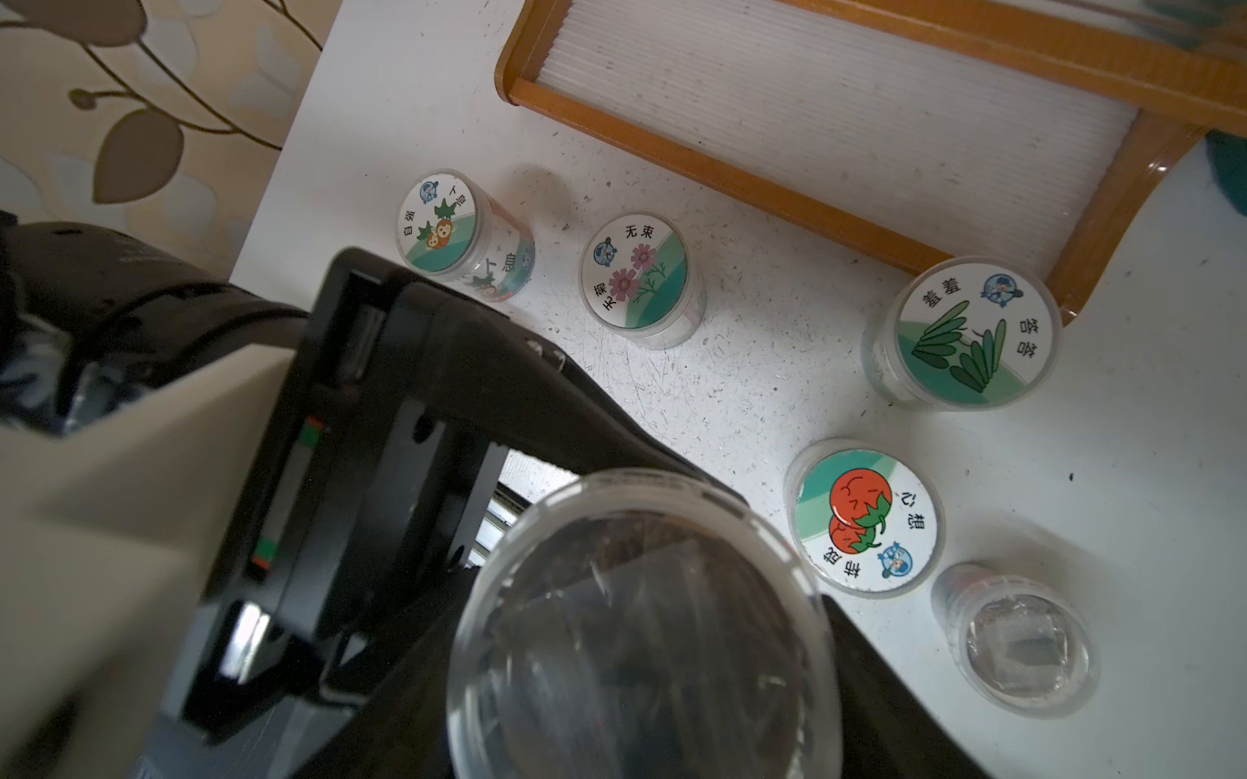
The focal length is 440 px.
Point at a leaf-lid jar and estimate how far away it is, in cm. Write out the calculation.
Position in the image: (972, 334)
Edge pixels: (952, 410), (983, 259)
Apparent size = √((983 - 952)² + (410 - 259)²) = 154 px
True size ≈ 8.2 cm
Depth = focal length × true size / apparent size = 440 × 8.2 / 154 = 23.4 cm
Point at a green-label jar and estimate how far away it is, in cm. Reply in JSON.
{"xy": [445, 225], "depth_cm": 35.3}
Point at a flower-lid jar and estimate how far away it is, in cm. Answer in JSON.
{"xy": [637, 276], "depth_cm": 30.4}
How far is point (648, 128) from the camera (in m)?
0.404
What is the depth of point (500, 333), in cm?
9.1
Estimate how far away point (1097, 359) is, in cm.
30.1
